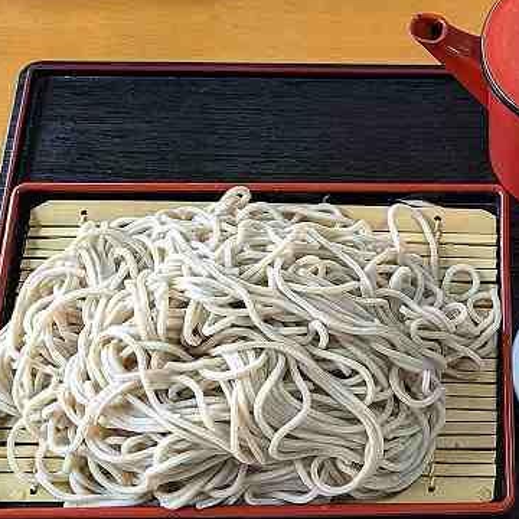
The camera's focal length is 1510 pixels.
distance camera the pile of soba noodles 0.55 m.
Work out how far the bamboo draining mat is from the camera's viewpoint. 0.58 m.
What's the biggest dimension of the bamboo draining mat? 0.18 m.
